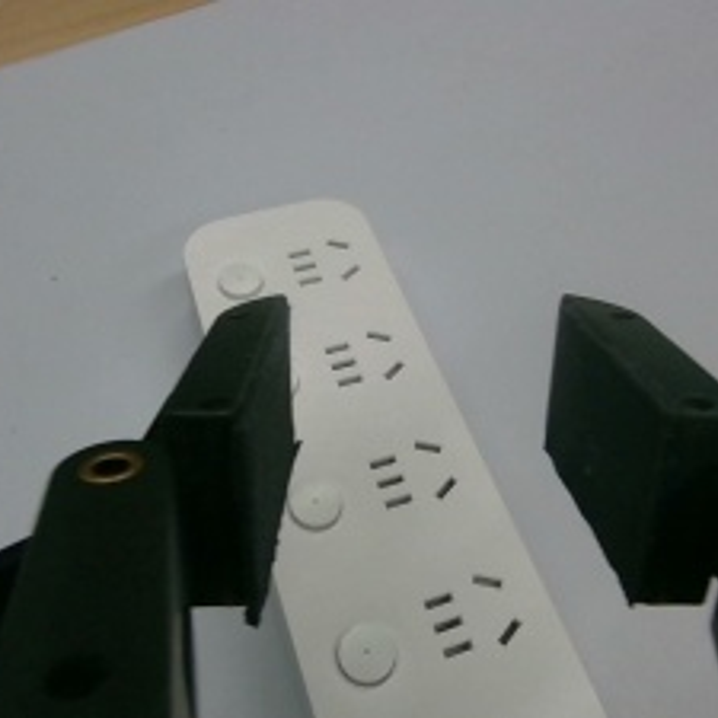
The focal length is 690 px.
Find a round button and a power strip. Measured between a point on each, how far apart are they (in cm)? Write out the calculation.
Round button: at (365, 649), depth ≈ 16.9 cm
Power strip: at (445, 678), depth ≈ 16.8 cm
Difference in the image plane ≈ 2.1 cm
Depth difference = 16.9 − 16.8 = 0.1 cm
Distance = √(difference in the image plane² + depth difference²) = √(2.1² + 0.1²) = 2.1 cm
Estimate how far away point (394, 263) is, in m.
0.283
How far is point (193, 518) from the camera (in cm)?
8.3
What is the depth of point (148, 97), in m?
0.337
